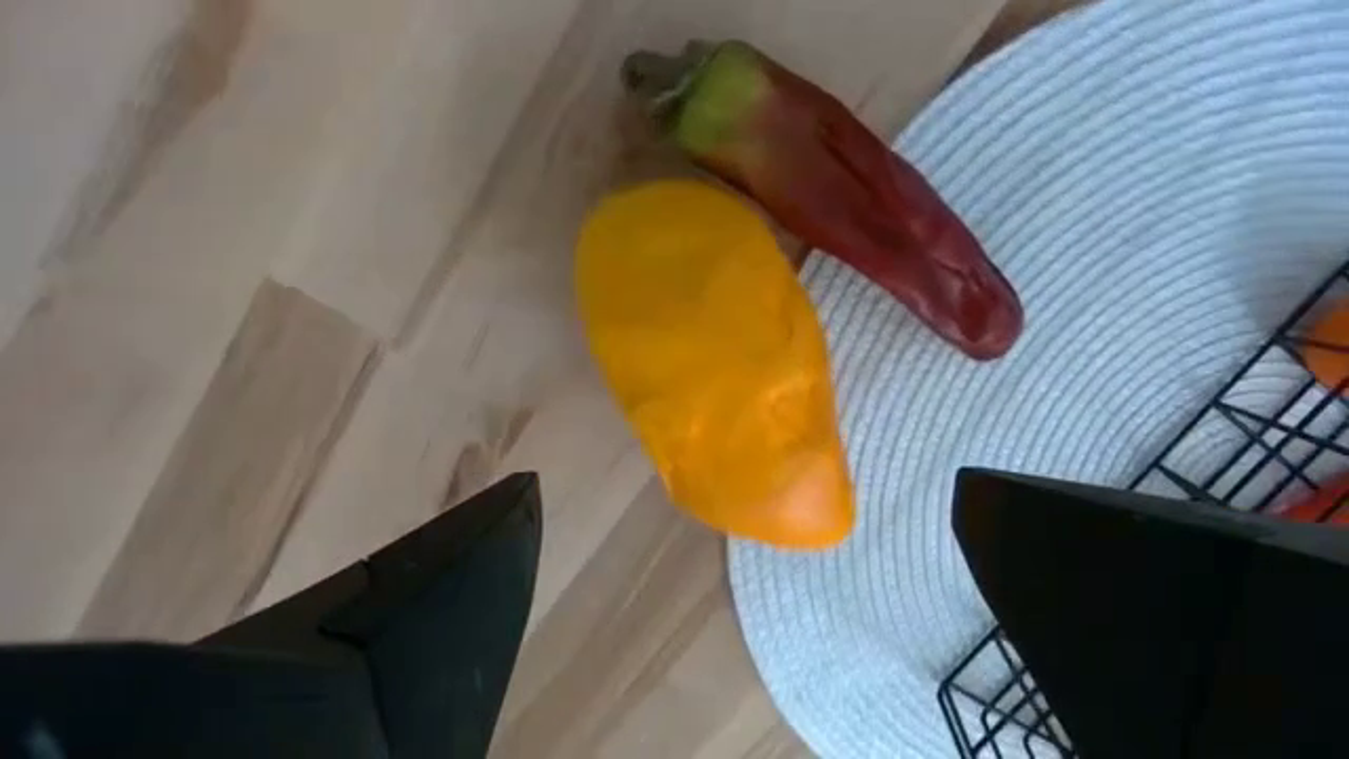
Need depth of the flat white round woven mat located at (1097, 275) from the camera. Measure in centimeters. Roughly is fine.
23 cm.
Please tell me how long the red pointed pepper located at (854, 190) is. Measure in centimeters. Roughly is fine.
14 cm.
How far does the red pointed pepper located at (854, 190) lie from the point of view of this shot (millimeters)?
185 mm.
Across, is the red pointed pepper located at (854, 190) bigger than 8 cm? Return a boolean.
False
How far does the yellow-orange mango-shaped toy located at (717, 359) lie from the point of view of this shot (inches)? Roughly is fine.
7 in.
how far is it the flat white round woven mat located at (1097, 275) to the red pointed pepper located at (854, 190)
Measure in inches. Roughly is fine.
4 in.
